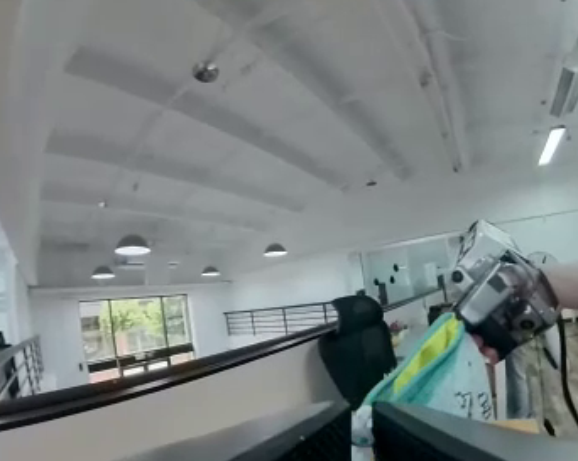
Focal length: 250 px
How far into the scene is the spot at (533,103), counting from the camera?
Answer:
around 2329 millimeters
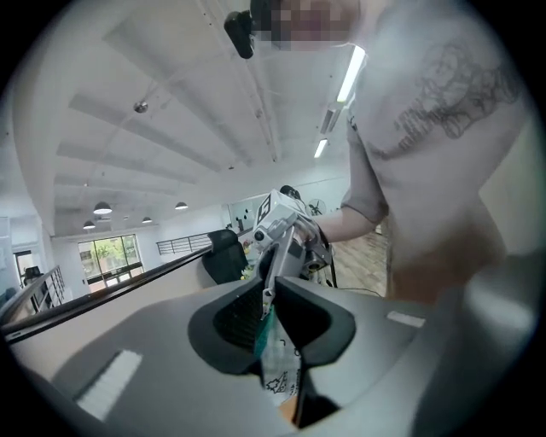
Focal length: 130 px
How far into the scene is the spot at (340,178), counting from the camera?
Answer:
around 5039 millimeters
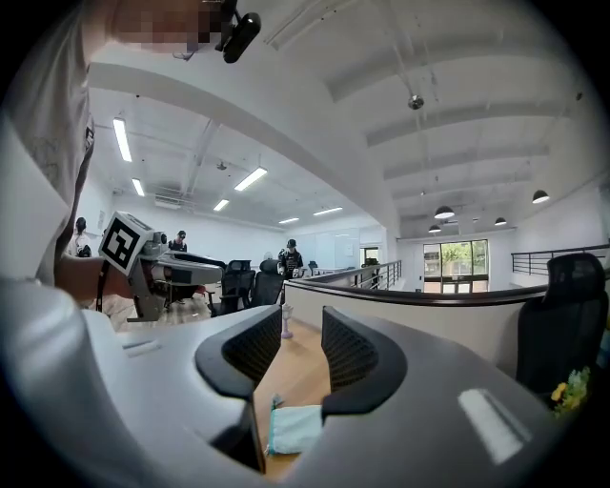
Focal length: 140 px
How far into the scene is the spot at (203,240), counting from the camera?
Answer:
around 4856 millimeters
